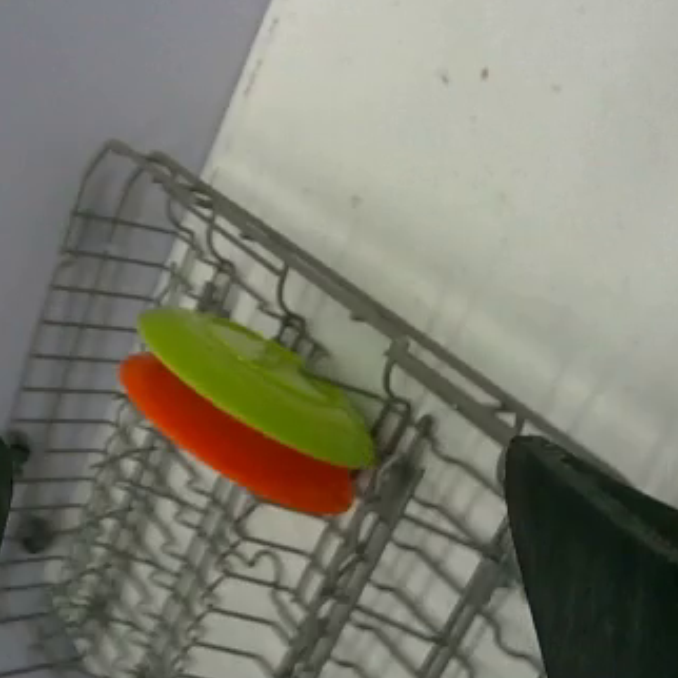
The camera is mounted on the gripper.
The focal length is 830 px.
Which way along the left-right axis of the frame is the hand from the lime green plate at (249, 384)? right
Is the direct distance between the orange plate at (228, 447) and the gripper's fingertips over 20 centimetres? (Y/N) Y
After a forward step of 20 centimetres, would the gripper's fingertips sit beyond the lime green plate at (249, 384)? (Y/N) Y
